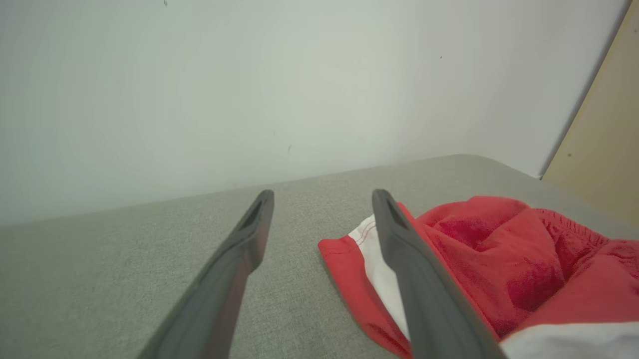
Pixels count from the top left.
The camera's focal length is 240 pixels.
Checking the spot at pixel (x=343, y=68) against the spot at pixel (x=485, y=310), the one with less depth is the spot at pixel (x=485, y=310).
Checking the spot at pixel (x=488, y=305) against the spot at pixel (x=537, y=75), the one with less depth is the spot at pixel (x=488, y=305).
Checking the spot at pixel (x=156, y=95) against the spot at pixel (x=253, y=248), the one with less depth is the spot at pixel (x=253, y=248).
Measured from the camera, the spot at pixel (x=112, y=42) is 342 mm away.
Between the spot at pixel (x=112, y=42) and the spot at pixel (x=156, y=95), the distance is 89 mm.
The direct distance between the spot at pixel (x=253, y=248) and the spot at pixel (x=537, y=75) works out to 1070 mm.
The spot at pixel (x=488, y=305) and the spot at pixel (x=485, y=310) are 4 mm apart.
